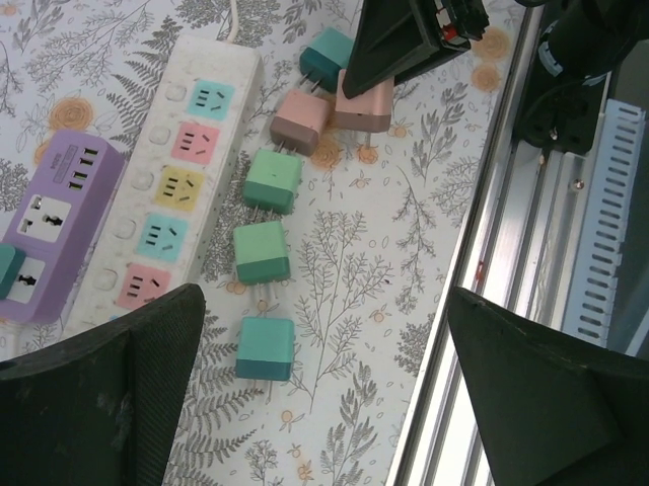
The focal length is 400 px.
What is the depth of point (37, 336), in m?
0.322
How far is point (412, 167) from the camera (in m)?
0.360
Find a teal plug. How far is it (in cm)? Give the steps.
Location: (322, 60)
Endpoints: (314, 82), (339, 31)
Apparent size = √((339 - 314)² + (82 - 31)²) = 57 px
Actual size ≈ 5.0 cm
Distance = focal length × actual size / apparent size = 400 × 5.0 / 57 = 35.1 cm
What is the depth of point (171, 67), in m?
0.346
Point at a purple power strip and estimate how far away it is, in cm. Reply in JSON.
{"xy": [59, 213], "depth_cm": 31.4}
